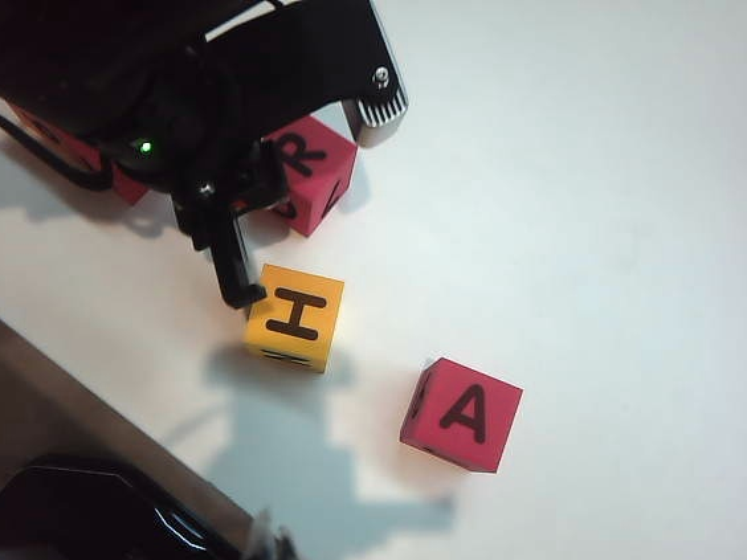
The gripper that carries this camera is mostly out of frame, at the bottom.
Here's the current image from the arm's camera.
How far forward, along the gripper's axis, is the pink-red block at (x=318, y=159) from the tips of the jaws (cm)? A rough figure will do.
31 cm
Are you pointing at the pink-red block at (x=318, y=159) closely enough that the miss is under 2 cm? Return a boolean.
false
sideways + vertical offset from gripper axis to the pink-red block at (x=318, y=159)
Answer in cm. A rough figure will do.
left by 1 cm and down by 3 cm
